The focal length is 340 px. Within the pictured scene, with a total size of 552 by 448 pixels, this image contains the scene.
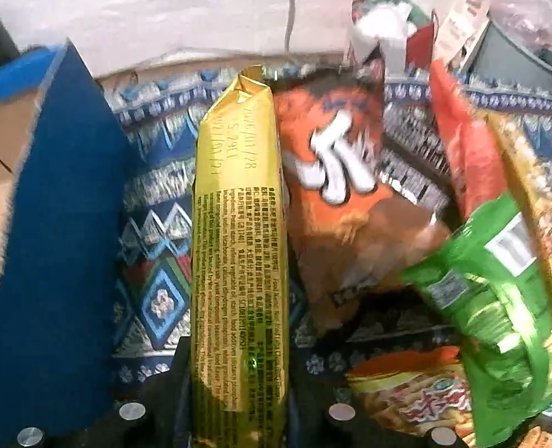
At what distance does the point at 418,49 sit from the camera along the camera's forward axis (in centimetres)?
57.5

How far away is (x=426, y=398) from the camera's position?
147 millimetres

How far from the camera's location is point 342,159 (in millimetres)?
150

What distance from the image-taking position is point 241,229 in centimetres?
10.5

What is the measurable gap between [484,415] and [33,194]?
0.24m

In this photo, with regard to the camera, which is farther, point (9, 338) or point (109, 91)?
point (109, 91)

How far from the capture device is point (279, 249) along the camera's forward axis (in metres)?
0.10

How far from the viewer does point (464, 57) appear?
0.66 m

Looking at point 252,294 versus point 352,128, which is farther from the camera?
point 352,128

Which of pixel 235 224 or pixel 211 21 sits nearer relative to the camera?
pixel 235 224

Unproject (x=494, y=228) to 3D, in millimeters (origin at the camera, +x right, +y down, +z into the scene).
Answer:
(111, -1, 148)

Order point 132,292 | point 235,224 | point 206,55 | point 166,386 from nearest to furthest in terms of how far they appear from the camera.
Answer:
point 166,386 < point 235,224 < point 132,292 < point 206,55

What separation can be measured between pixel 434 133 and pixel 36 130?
0.837ft

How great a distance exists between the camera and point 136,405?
72mm

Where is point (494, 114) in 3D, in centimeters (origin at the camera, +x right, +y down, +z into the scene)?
(20.1, -10.4, 25.6)

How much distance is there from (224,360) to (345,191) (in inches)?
3.67

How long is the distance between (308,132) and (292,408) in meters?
0.12

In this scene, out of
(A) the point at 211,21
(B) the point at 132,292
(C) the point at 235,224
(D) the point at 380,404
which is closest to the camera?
(C) the point at 235,224

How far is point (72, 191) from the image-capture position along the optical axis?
15.6 centimetres

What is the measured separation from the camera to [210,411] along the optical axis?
0.09 m

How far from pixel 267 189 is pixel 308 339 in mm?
113

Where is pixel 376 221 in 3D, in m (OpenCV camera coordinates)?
(0.047, -0.002, 0.156)

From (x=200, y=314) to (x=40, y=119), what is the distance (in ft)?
0.39
